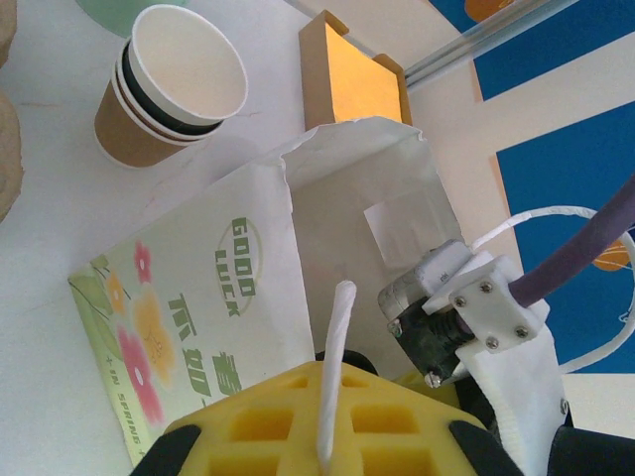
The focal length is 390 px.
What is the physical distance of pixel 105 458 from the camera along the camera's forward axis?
0.293m

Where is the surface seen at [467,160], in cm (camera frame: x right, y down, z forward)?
(30.8, -15.9, 79.9)

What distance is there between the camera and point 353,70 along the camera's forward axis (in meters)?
0.614

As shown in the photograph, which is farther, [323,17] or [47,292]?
[323,17]

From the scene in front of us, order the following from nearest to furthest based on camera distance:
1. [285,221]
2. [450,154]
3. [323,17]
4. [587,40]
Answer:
[285,221] → [323,17] → [587,40] → [450,154]

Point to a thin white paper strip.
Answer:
[340,337]

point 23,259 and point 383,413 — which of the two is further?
point 23,259

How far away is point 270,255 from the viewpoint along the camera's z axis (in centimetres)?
13.5

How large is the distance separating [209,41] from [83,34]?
149 mm

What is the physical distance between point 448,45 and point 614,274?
538mm

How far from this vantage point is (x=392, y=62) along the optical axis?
693mm

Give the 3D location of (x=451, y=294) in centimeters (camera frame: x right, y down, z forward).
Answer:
(3.9, 1.7, 11.4)

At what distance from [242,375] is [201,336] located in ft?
0.095

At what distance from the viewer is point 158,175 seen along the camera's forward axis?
14.96 inches

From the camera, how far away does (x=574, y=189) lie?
666 mm

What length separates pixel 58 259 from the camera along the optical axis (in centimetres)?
30.2

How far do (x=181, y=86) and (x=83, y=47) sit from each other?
4.19 inches

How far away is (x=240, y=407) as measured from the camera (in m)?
0.070
